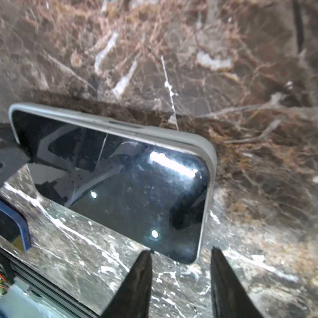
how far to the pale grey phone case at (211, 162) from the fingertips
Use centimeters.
5.2
